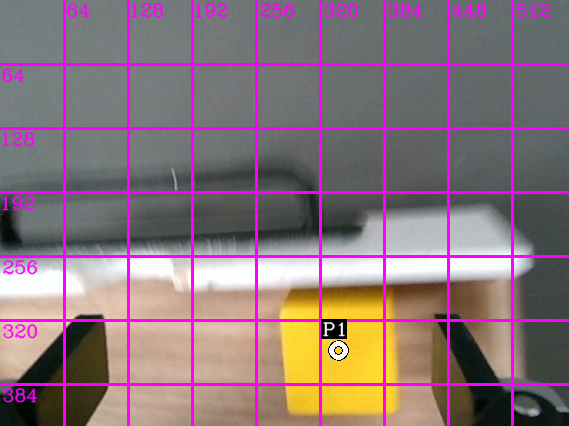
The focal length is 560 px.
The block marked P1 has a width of 5.6 centimetres.
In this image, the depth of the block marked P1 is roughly 27.1 centimetres.
